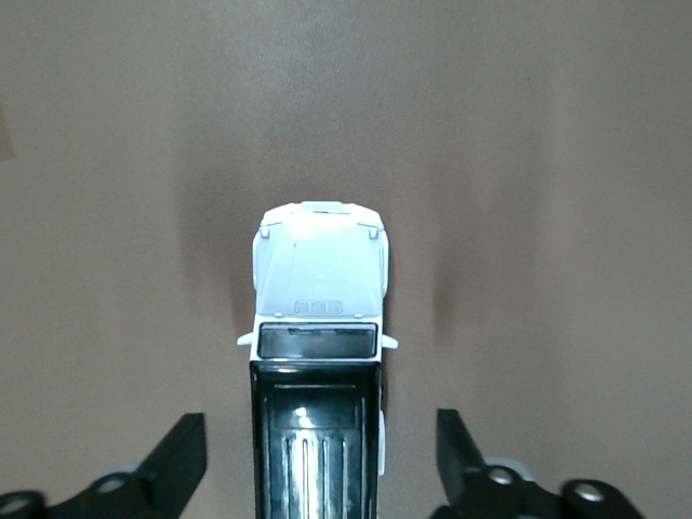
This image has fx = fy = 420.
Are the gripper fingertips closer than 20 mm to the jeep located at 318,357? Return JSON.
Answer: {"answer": false}
